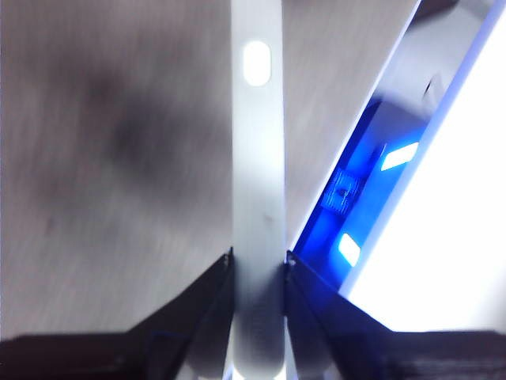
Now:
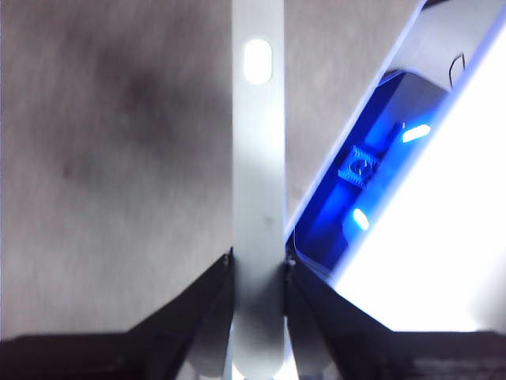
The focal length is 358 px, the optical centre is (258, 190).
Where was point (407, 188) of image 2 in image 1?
[392, 228]
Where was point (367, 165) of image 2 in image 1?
[350, 190]
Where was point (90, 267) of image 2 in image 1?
[76, 323]
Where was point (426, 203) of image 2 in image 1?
[411, 242]
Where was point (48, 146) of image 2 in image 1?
[31, 201]
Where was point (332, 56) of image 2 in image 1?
[312, 104]
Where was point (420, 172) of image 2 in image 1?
[403, 212]
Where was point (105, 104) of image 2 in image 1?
[89, 157]
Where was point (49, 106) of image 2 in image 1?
[31, 161]
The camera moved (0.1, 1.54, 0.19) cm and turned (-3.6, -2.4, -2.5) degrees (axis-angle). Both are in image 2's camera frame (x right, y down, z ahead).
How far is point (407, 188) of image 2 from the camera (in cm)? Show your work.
Same point in image 1: (392, 228)
Lens distortion: small
With the camera's turn undone = (392, 228) rotated by (3.6, 2.4, 2.5) degrees = (407, 212)
Shift in y = 212 - 188 = 24 px
Pixels from centre = 212 - 190 = 22 px
Depth = (focal length * move down - pixels from centre * move ahead) / shift = (358 * 1.54 - 22 * 0.19) / 24 = (551.32 - 4.18) / 24 = 547.14 / 24 = 22.8 cm
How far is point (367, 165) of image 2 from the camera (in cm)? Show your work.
Same point in image 1: (350, 190)
Lens distortion: small
With the camera's turn undone = (350, 190) rotated by (3.6, 2.4, 2.5) degrees = (367, 172)
Shift in y = 172 - 165 = 7 px, too small to triangulate
Estimated depth: about 81.3 cm
